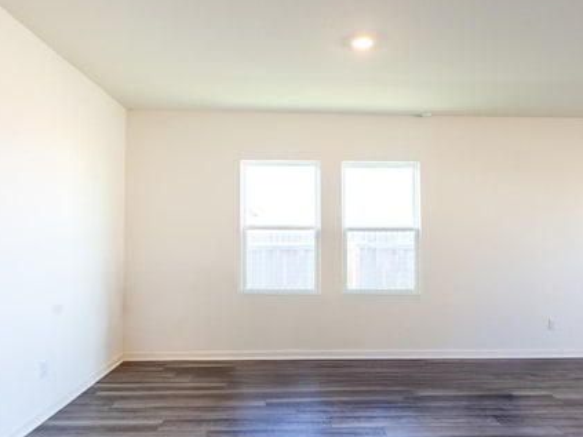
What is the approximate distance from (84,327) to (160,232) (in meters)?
1.24

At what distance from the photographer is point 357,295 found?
4684 mm

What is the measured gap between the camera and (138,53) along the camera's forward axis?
10.6 feet

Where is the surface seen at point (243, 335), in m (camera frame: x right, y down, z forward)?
(-0.50, 1.22, 4.63)

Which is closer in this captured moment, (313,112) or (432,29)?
(432,29)

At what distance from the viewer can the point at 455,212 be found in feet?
15.6

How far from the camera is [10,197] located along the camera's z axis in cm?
272

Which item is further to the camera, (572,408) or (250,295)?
(250,295)

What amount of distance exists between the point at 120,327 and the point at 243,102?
100 inches

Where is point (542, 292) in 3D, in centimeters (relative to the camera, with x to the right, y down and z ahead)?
(267, 80, 470)

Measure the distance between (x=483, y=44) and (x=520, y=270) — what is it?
8.77ft

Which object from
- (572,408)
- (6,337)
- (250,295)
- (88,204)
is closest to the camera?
(6,337)

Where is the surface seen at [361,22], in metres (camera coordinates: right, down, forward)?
(0.42, -1.17, 2.73)

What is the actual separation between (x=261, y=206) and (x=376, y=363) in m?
2.02

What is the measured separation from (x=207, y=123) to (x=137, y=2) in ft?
7.14

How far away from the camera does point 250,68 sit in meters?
3.47

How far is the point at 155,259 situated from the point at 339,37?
287cm

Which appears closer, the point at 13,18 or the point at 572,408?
the point at 13,18

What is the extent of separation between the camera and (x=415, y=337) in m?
4.66

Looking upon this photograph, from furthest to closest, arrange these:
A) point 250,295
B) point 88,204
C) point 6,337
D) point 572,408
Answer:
point 250,295
point 88,204
point 572,408
point 6,337

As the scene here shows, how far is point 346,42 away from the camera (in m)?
2.99

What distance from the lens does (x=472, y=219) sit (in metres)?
4.74

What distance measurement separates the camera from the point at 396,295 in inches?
185
